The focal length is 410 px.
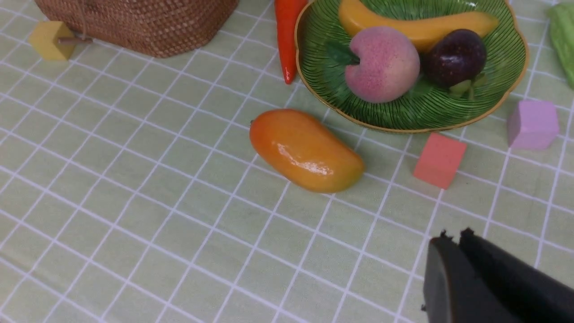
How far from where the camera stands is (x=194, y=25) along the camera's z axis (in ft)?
1.621

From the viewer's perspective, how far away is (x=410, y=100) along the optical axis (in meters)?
0.456

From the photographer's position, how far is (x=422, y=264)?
373 mm

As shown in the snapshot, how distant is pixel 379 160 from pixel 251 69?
197 mm

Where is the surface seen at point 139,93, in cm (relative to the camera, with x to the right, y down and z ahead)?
(-19.2, -9.3, 50.1)

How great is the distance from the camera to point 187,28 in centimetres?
49.3

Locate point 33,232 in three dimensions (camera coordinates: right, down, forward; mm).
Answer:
(-272, 66, 424)

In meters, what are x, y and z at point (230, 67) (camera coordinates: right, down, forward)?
(-0.081, -0.126, 0.507)

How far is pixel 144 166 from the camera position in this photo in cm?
45.1

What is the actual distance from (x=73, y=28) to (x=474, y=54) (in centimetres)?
50.0

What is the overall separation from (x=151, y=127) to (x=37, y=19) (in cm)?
28.3

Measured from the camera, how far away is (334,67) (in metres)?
0.488

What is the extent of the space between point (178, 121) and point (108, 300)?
205 millimetres

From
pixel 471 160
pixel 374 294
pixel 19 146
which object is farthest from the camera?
pixel 19 146

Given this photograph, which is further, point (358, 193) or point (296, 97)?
point (296, 97)

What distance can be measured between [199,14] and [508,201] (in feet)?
1.306

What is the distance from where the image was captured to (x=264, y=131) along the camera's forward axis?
1.304ft

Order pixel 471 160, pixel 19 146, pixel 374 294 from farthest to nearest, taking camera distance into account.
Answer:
pixel 19 146, pixel 471 160, pixel 374 294

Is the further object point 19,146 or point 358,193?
point 19,146

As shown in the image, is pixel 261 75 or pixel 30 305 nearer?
pixel 30 305

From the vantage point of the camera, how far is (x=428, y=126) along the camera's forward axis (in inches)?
16.79

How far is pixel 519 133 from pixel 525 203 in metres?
0.068

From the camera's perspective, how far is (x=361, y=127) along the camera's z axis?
1.472 feet
